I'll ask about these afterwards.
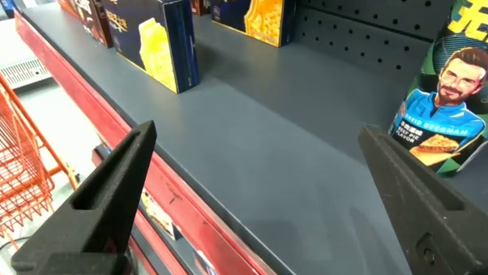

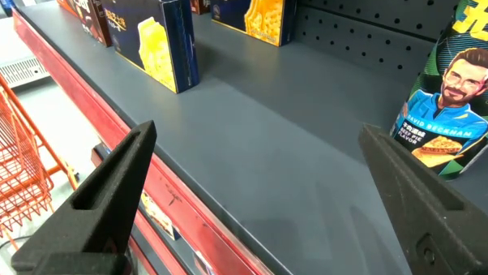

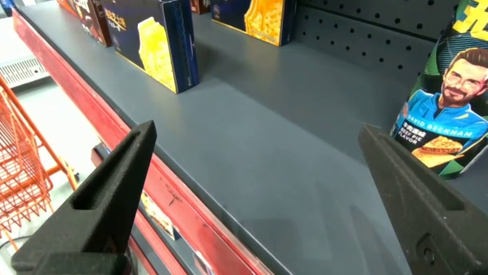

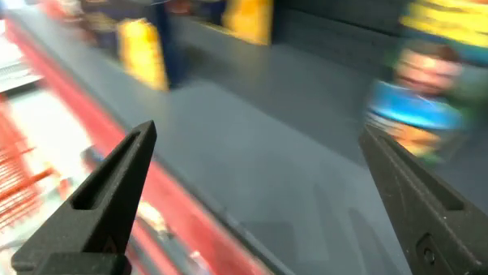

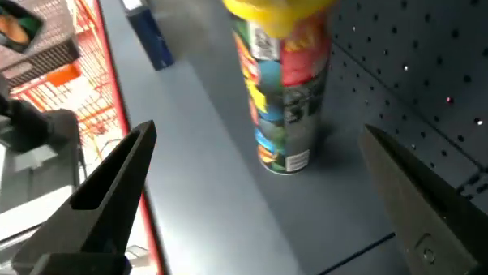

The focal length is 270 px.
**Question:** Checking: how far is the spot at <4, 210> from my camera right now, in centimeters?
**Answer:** approximately 45.9cm

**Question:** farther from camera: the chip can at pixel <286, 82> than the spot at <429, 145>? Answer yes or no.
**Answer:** no

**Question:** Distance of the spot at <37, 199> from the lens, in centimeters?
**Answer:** approximately 42.9cm

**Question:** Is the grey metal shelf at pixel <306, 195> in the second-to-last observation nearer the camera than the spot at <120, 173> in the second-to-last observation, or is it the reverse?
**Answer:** the spot at <120, 173> in the second-to-last observation

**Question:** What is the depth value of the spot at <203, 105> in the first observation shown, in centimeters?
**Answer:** approximately 32.3cm

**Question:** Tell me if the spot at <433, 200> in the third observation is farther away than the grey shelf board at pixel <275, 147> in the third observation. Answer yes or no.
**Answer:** no

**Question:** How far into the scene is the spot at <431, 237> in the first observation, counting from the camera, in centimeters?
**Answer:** approximately 7.8cm

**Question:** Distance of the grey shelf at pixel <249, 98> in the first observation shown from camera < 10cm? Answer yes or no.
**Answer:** no

